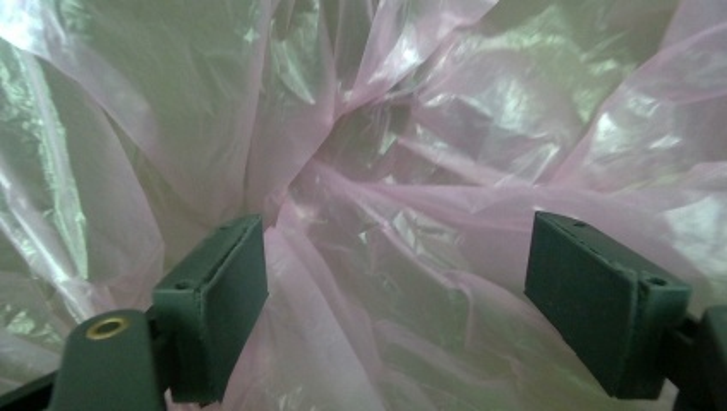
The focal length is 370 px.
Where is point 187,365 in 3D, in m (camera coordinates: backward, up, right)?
(-0.064, -0.028, -0.030)

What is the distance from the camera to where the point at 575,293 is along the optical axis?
8.1 centimetres

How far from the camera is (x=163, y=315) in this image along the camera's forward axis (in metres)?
0.062

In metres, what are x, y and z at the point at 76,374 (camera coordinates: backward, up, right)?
(-0.051, -0.023, -0.039)

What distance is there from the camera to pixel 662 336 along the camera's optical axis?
0.212 feet

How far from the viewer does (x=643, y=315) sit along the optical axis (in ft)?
0.210

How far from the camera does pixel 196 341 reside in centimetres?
6.3

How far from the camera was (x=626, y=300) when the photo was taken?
0.218ft

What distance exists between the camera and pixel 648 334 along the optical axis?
6.5cm

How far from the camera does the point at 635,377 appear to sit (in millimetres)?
67

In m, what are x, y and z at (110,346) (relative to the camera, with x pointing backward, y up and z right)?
(-0.056, -0.021, -0.038)

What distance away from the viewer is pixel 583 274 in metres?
0.078
